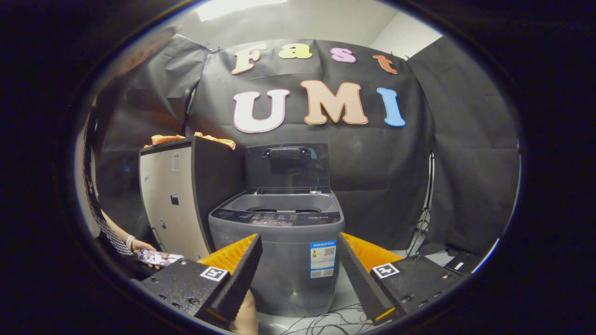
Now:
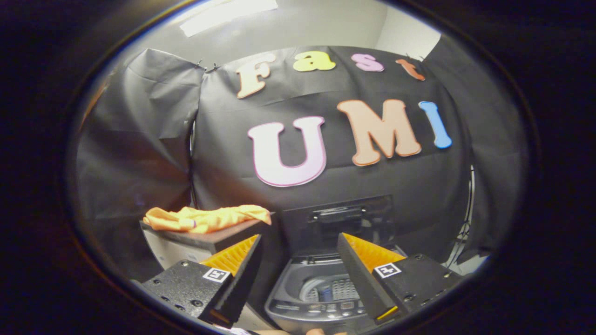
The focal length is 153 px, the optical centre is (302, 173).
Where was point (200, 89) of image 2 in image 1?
[204, 65]
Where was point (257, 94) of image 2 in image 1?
[246, 72]
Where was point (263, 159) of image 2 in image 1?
[240, 114]
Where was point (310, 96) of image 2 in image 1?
[284, 75]
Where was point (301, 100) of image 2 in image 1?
[276, 78]
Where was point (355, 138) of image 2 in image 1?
[309, 105]
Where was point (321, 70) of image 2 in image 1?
[299, 58]
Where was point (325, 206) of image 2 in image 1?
[275, 145]
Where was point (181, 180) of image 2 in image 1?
[176, 129]
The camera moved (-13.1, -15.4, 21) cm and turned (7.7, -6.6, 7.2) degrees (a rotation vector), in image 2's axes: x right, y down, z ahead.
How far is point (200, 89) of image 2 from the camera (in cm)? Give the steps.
Same point in image 1: (204, 65)
Lens distortion: too large to triangulate
Estimated depth ~ 72.0 cm
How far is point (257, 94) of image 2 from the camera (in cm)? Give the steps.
Same point in image 1: (246, 72)
Lens distortion: too large to triangulate
Estimated depth ~ 68.3 cm
